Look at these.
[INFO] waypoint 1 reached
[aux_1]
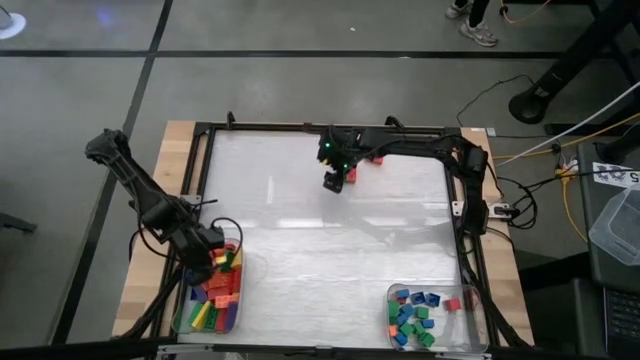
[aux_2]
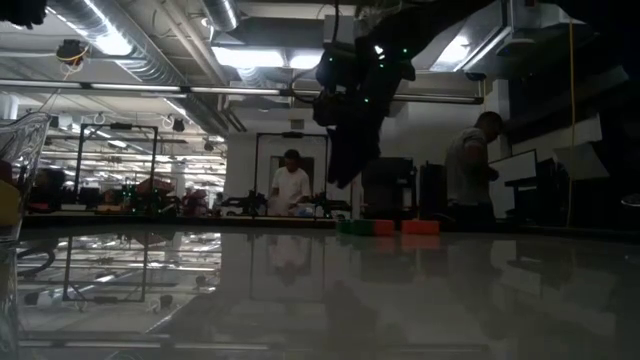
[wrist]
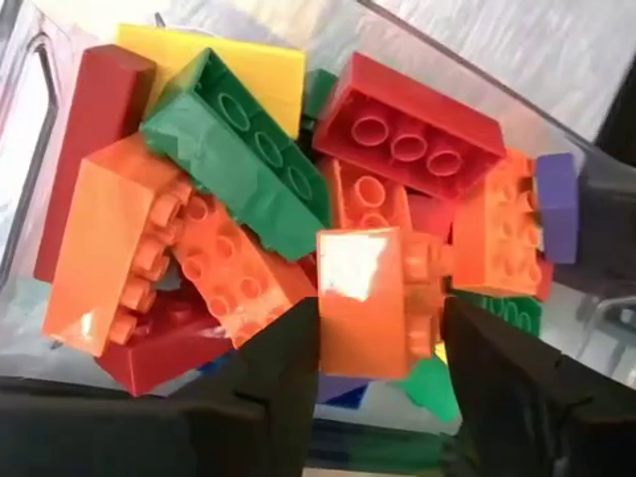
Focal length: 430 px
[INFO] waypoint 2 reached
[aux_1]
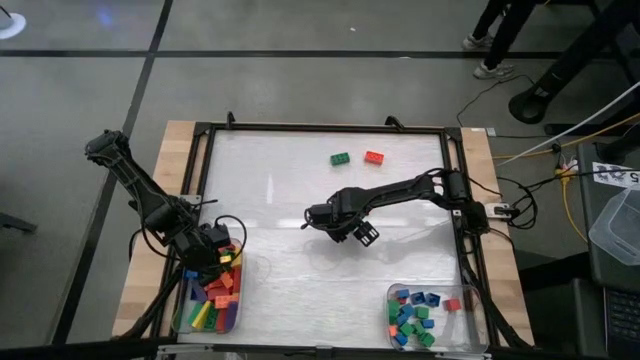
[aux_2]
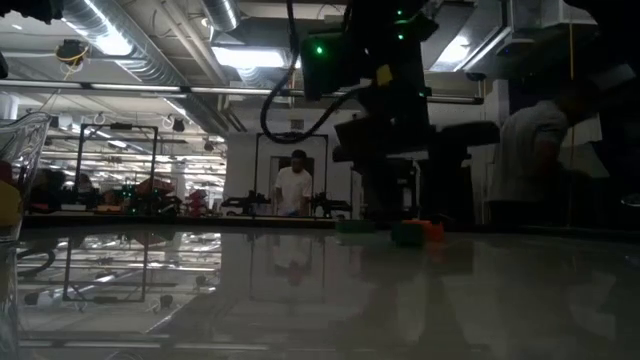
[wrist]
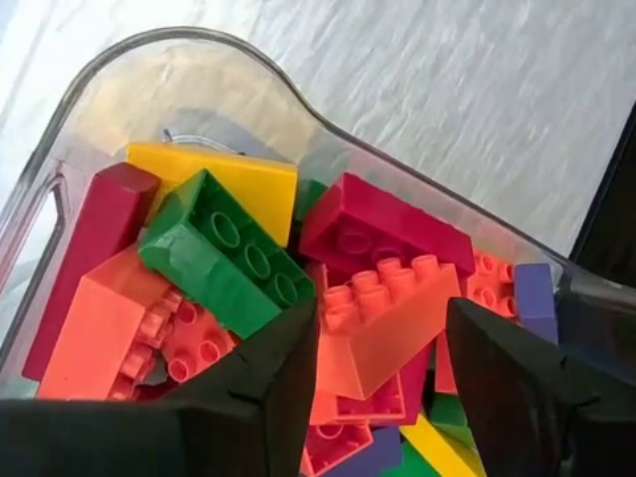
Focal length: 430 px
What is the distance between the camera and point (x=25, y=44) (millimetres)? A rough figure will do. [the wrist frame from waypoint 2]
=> approximately 175 mm
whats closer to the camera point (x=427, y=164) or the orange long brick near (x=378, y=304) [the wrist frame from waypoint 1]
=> the orange long brick near (x=378, y=304)
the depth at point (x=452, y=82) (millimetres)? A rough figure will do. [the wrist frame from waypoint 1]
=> approximately 234 mm
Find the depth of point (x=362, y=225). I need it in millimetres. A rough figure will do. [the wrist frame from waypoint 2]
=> approximately 156 mm
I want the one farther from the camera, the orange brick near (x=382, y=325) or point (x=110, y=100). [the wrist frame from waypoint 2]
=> point (x=110, y=100)
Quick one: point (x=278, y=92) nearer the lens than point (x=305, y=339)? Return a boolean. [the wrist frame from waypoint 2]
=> false
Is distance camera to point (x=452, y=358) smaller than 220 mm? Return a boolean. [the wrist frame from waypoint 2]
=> true
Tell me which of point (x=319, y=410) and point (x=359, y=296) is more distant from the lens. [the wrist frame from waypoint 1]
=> point (x=319, y=410)
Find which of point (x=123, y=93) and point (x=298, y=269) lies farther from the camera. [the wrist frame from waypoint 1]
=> point (x=298, y=269)
